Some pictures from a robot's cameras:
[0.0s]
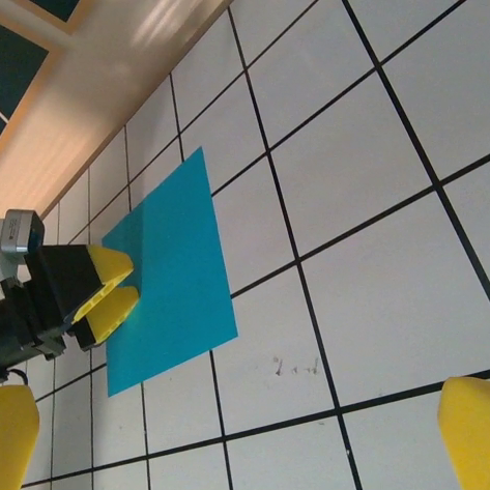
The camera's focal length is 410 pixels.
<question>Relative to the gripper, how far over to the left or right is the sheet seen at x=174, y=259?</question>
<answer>5.2 centimetres left.</answer>
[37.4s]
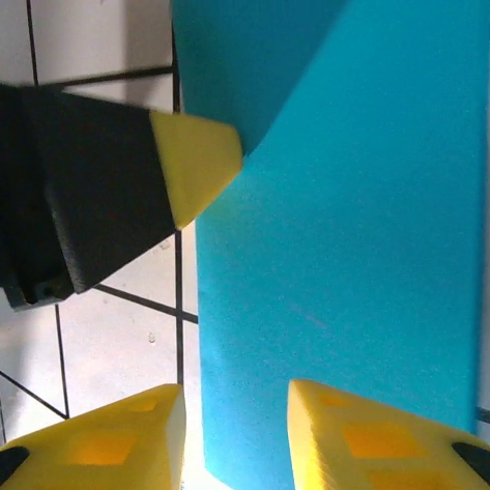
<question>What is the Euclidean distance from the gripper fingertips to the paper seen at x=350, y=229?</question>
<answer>6.5 centimetres.</answer>
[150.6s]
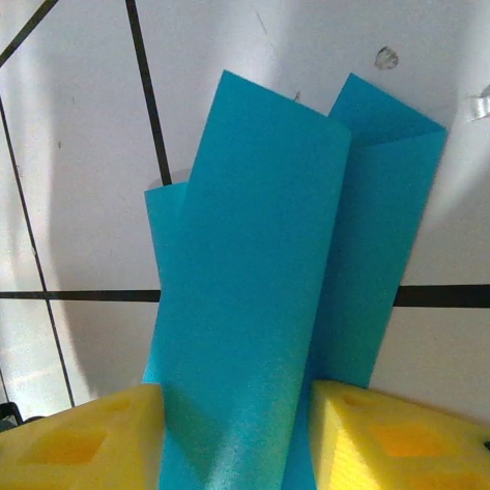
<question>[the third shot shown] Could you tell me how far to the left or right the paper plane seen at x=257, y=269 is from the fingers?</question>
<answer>Approximately 0.4 centimetres right.</answer>
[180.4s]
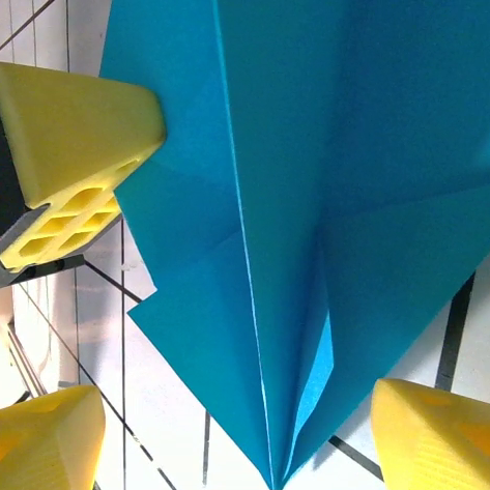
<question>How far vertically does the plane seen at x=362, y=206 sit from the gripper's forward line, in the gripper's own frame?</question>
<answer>Nudge it 4.0 centimetres up.</answer>
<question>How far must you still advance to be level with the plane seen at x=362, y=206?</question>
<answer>2.1 centimetres in the pointing direction.</answer>
